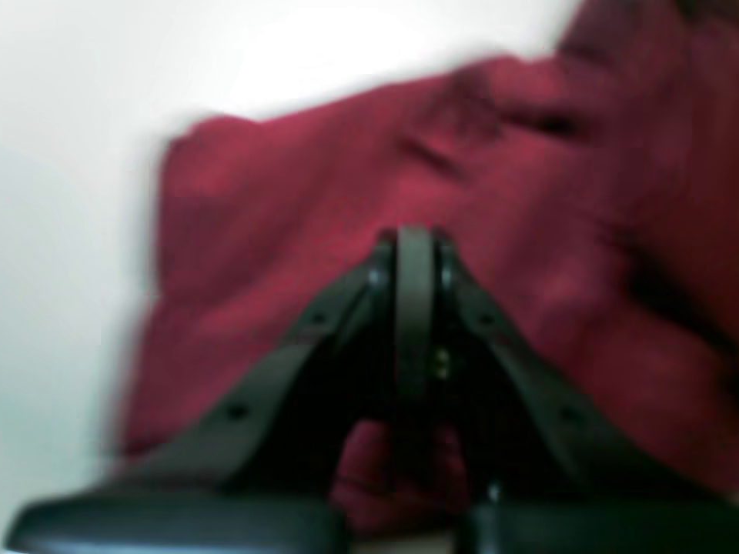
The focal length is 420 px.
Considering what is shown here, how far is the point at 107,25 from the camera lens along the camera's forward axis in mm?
203

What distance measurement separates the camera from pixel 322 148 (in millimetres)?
156

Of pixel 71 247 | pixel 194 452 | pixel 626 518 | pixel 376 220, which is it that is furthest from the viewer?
pixel 71 247

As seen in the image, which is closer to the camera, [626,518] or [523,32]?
[626,518]

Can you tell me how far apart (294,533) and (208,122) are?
0.17m

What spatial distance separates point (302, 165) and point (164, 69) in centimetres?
8.8

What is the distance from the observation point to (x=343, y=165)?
0.15 meters

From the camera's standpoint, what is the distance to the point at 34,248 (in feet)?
0.63

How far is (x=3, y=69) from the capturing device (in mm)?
215

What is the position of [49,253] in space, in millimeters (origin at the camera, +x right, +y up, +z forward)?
(-137, 10, 190)

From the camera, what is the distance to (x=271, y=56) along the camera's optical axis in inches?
7.03

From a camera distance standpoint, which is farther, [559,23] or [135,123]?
[135,123]

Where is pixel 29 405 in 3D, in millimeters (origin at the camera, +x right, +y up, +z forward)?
(-140, -53, 184)

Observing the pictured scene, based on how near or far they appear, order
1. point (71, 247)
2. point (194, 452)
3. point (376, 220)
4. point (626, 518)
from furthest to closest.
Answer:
1. point (71, 247)
2. point (376, 220)
3. point (194, 452)
4. point (626, 518)

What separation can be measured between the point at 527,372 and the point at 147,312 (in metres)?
0.16

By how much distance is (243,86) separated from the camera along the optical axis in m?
0.18

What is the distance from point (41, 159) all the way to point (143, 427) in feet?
0.43

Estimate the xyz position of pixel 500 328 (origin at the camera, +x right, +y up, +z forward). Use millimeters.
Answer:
(26, -10, 82)

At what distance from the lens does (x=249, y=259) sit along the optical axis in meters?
0.16

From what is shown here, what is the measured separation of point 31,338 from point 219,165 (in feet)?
0.36

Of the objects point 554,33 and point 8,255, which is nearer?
point 554,33

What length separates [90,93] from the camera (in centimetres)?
19.8

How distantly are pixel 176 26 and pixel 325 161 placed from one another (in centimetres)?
10.4
